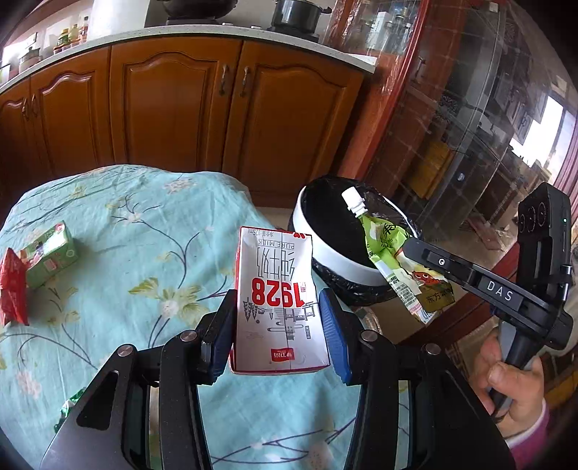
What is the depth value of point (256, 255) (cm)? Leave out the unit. 11.9
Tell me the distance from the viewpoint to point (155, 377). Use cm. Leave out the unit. 6.2
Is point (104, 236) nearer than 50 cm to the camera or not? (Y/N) Y
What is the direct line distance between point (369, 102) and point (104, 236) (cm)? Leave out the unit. 94.6
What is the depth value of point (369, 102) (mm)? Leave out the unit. 724
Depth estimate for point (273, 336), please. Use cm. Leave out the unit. 9.6
